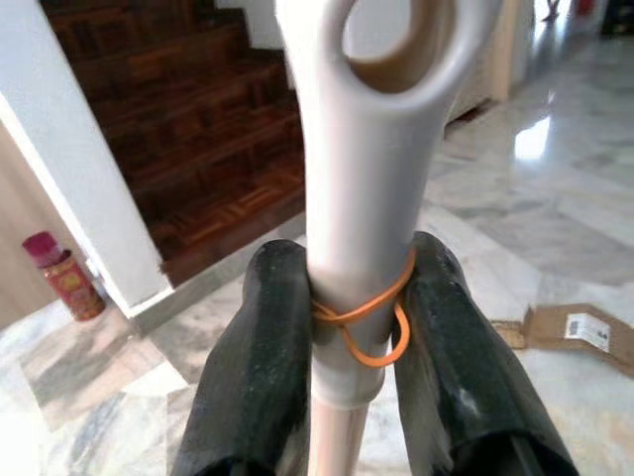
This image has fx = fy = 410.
camera-nearest of the beige broom handle near <367, 198> and pixel <197, 343> = the beige broom handle near <367, 198>
distance from pixel <447, 278> to the beige broom handle near <367, 198> = 2cm
closer one (pixel <415, 321>, pixel <117, 208>) = pixel <415, 321>
distant one of pixel <160, 303>, pixel <447, 278> = pixel <160, 303>
pixel <576, 428> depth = 79cm
estimated depth of pixel <369, 162> = 6cm
